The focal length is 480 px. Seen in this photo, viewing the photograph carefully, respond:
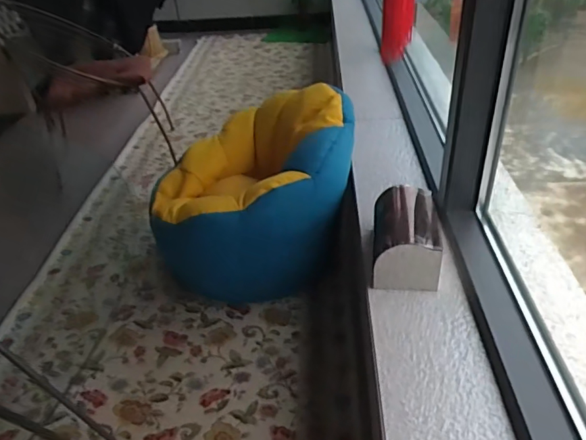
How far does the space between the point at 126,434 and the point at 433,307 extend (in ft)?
2.44

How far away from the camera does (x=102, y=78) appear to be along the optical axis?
192.0 cm

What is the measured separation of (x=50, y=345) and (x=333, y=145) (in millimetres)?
948

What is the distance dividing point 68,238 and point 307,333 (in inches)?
36.31

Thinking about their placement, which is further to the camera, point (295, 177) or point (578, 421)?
point (295, 177)

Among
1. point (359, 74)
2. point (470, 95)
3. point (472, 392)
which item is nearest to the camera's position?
point (472, 392)

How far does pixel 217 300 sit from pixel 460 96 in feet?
2.91

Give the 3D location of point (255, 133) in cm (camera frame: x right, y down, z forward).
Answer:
(-12.6, -29.6, 165.6)

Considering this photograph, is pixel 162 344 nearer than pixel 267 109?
Yes

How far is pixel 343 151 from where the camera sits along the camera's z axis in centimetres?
131.2

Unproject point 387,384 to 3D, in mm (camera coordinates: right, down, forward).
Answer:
(155, 269, 787)

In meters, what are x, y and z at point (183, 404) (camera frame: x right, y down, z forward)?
(-0.263, 0.443, 1.175)

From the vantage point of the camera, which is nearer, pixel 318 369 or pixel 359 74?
pixel 318 369

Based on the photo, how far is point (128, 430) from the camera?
3.665 ft

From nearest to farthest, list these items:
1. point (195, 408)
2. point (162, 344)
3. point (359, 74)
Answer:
point (195, 408) < point (162, 344) < point (359, 74)

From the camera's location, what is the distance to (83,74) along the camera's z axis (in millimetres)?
1873

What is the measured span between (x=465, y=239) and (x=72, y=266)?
1221 millimetres

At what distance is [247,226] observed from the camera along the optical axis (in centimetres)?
129.9

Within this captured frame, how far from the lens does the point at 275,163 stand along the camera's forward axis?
1585mm

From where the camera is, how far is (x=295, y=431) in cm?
108.9

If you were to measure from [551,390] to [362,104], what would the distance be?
4.192 feet

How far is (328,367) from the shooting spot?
1.22 metres

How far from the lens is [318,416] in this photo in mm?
1111
